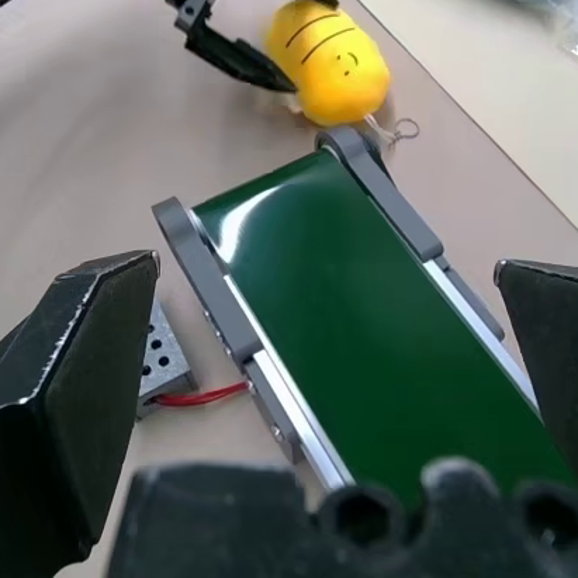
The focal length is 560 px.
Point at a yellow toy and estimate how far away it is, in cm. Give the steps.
Position in the image: (338, 71)
Edges: (293, 81), (367, 35)
Apparent size = sqrt((367 - 293)**2 + (81 - 35)**2) = 87 px
Actual size ~ 5.6 cm
Depth = focal length * actual size / apparent size = 560 * 5.6 / 87 = 36.0 cm
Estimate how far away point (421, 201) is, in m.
0.35
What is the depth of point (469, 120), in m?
0.39
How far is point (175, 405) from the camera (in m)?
0.28
